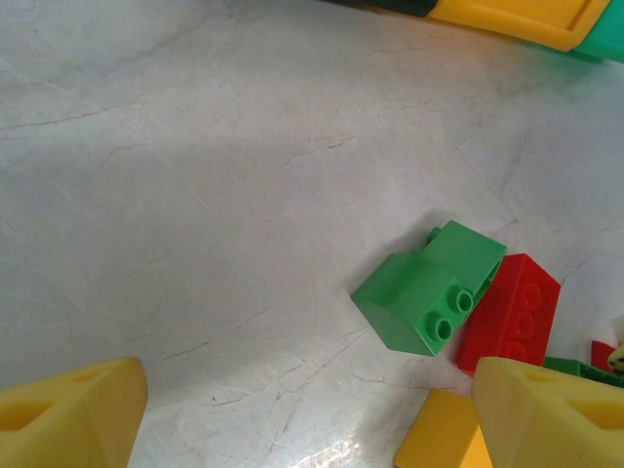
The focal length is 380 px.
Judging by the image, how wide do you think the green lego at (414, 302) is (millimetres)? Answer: 42mm
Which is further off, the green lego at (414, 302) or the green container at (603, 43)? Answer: the green container
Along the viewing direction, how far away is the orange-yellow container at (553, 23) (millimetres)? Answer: 214mm
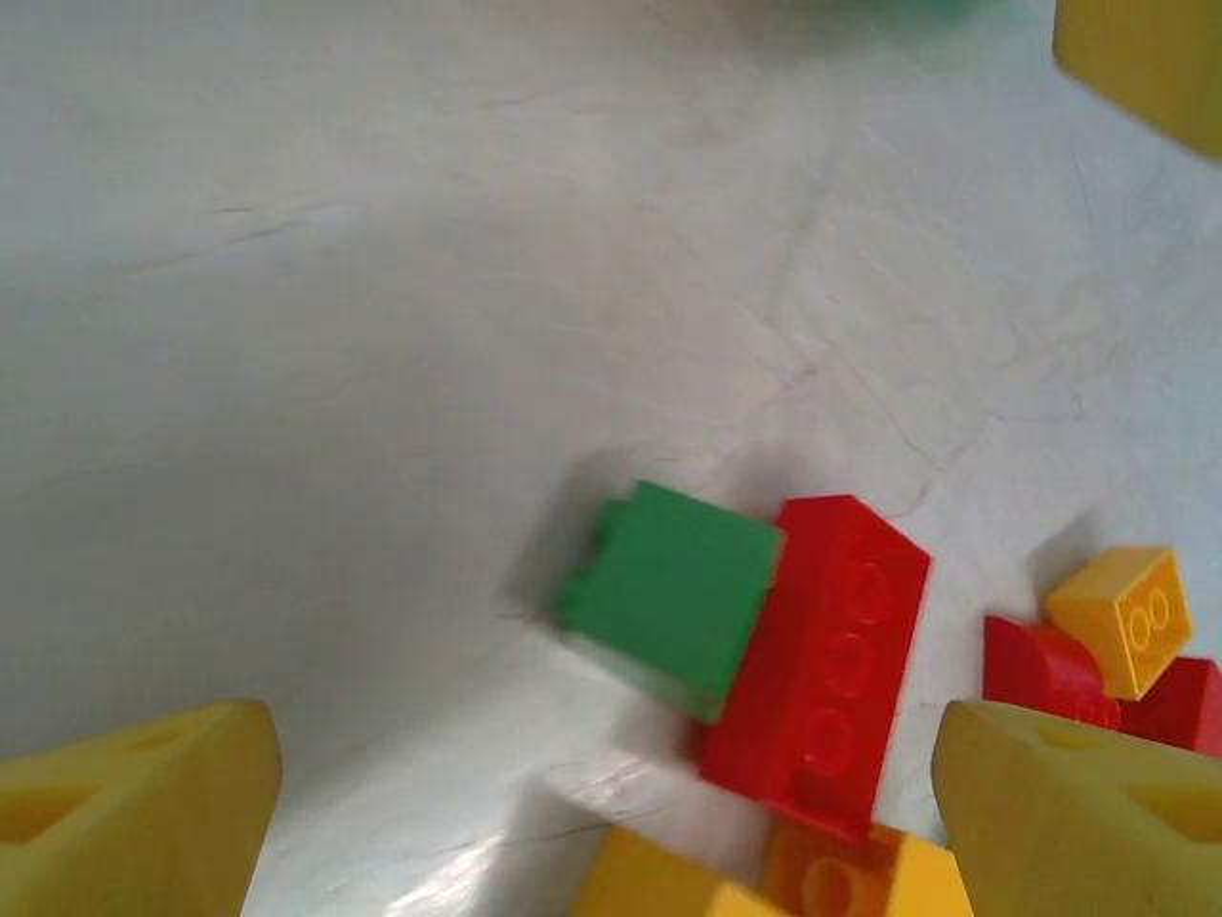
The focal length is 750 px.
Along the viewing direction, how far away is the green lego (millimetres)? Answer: 127mm
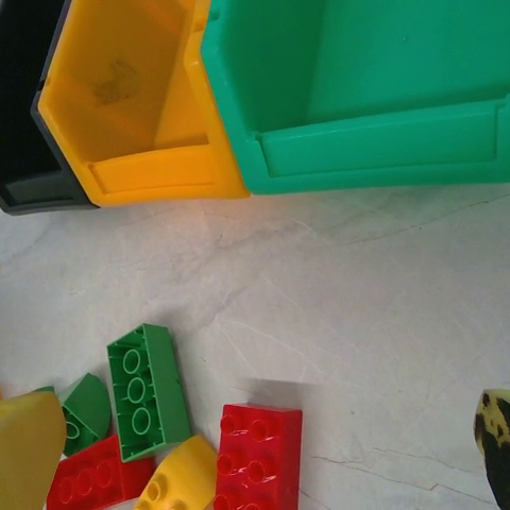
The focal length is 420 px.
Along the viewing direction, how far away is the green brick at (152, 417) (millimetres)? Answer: 210mm
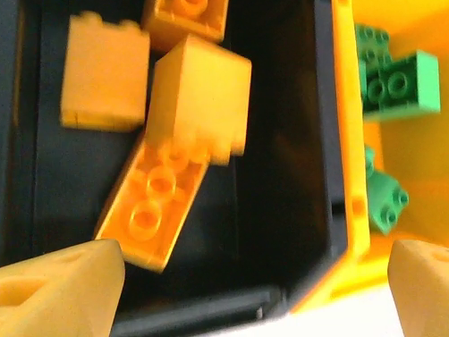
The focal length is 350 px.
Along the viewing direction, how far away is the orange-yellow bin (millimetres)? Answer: 219mm
